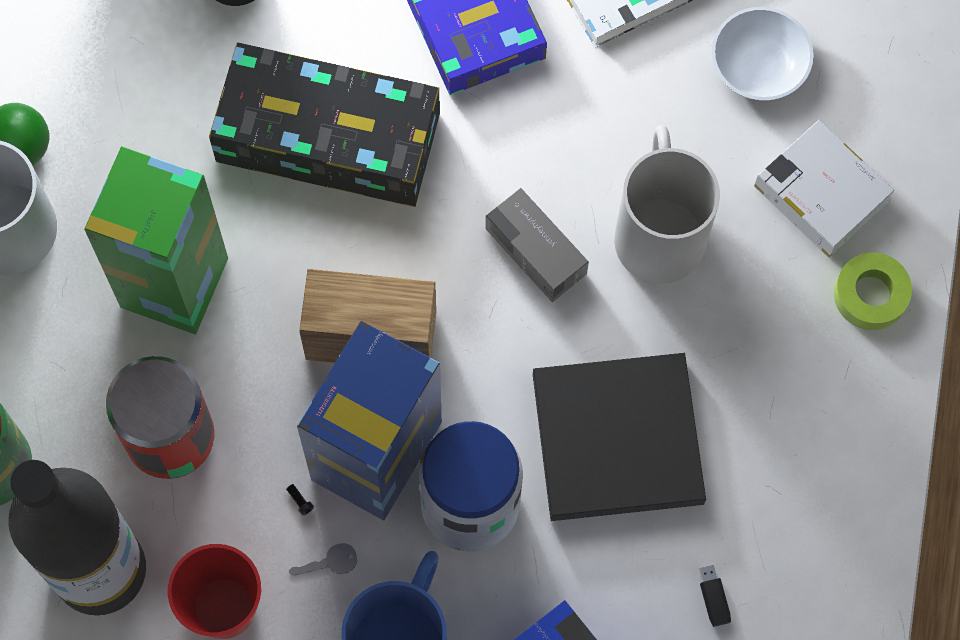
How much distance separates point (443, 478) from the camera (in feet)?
5.699

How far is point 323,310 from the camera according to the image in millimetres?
1823

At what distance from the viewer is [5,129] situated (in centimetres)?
189.5

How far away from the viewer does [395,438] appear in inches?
66.84

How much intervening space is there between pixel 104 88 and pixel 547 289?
42.5 centimetres

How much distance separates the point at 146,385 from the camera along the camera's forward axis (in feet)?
5.819

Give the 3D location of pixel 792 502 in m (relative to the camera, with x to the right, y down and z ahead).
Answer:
(0.255, 0.149, 1.862)

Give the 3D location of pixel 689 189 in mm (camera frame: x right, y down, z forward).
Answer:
(174, -108, 1895)

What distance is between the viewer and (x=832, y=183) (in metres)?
1.918

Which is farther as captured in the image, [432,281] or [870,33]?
[870,33]

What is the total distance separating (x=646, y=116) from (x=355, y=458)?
455 millimetres

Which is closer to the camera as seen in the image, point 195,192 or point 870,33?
point 195,192

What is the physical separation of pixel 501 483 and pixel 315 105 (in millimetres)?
378

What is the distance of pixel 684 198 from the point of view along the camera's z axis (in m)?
1.919

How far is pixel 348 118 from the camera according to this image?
1.898 meters

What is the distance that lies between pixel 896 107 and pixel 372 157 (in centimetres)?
45.9

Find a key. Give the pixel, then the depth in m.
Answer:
[332, 561], 1.841 m

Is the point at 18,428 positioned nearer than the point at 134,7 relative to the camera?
Yes

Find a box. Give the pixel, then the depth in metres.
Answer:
[158,239], 1.720 metres
